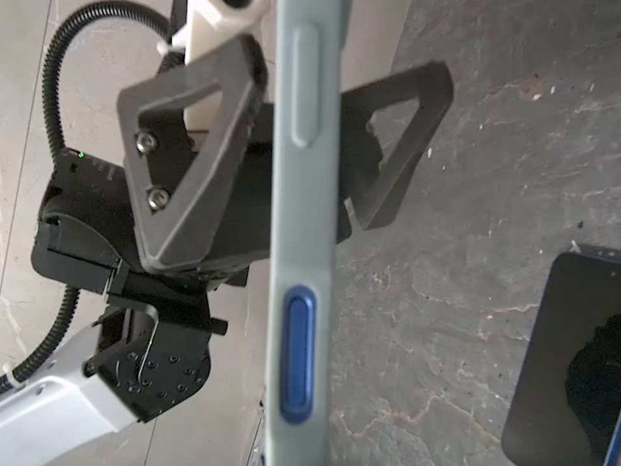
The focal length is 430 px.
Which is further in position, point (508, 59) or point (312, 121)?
point (508, 59)

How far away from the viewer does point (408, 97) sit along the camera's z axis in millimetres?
173

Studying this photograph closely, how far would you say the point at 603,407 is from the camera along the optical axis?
26.9 centimetres

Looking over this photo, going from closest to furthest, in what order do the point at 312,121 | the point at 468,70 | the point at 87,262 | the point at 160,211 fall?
the point at 312,121 → the point at 160,211 → the point at 87,262 → the point at 468,70

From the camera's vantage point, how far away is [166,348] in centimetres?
25.9

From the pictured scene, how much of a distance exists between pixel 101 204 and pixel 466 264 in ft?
1.02

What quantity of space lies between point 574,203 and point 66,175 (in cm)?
33.9

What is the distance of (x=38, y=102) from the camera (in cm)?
54.4

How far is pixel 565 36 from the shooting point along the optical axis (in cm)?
36.2

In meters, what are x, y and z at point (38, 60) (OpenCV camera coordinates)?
(-0.342, -0.202, 0.534)

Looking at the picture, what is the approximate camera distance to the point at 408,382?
1.437 feet

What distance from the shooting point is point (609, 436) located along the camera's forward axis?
26.3 cm

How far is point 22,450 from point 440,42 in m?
0.54

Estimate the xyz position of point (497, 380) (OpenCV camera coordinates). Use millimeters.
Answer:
(148, 111, 348)

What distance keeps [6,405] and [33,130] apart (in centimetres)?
39.5

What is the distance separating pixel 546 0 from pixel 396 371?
352 mm

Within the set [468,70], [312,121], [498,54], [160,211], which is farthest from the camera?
[468,70]

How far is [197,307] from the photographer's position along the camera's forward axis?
10.59 inches

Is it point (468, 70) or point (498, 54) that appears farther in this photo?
point (468, 70)

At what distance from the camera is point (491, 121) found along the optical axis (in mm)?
413

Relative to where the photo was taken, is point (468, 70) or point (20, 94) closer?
point (468, 70)

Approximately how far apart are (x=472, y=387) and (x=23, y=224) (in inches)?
22.71

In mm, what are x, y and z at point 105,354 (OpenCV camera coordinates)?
(-129, 71, 263)
